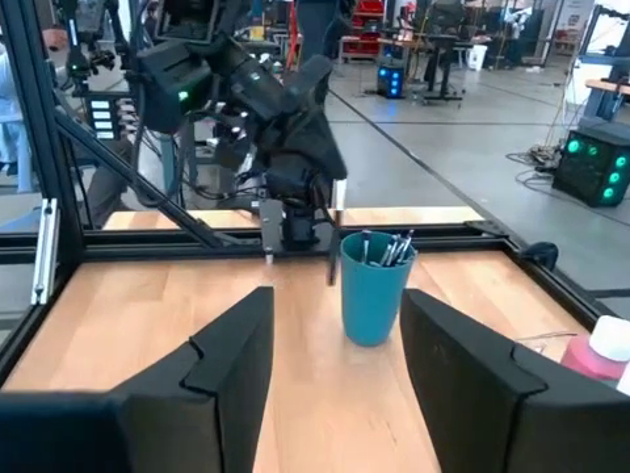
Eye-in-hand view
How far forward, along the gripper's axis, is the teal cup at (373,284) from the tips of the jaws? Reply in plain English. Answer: Only counting the approach direction, the teal cup at (373,284) is forward of the fingertip plane by 0.325 metres.
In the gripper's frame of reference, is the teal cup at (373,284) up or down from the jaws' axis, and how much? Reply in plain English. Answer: The TCP, moving up or down in the gripper's own frame to center on the teal cup at (373,284), needs to go 0.162 metres down.
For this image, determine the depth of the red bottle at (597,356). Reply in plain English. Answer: From where the picture was taken, the red bottle at (597,356) is about 0.319 metres away.
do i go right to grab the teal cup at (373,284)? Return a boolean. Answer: true
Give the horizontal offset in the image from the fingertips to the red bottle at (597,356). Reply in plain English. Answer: The off-center distance of the red bottle at (597,356) from the gripper centerline is 0.212 metres to the right.
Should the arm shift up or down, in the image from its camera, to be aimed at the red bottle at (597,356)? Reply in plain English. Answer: To face the red bottle at (597,356) head-on, the arm should shift in its camera frame down.
